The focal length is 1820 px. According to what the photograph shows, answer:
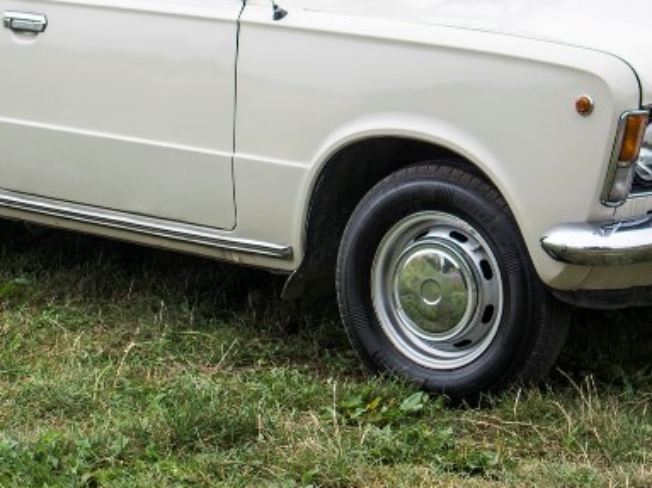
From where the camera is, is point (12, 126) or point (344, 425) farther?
point (12, 126)

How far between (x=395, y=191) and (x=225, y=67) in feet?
2.32

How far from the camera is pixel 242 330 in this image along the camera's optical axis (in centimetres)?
609

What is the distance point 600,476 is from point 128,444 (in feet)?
4.11

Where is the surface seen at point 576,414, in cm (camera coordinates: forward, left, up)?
(521, -71, -48)

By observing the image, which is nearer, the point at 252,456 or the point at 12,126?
the point at 252,456

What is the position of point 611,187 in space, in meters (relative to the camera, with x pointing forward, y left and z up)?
(4.85, -0.76, 0.15)

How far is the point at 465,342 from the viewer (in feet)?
17.6

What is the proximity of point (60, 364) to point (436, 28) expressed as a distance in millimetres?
1605

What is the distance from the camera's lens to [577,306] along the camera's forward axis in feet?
17.5

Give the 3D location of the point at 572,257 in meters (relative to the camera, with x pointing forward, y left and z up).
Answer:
(4.84, -0.65, -0.04)

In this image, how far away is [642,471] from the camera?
478 centimetres

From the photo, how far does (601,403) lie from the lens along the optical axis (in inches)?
208

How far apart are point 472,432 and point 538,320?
36 cm

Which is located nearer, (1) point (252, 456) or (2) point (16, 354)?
(1) point (252, 456)

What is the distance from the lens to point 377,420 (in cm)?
518

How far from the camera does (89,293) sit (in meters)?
6.50

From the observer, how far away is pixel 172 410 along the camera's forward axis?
16.8ft

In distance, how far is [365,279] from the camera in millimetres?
5443

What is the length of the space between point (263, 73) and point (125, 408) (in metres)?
1.08

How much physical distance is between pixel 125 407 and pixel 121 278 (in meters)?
1.42
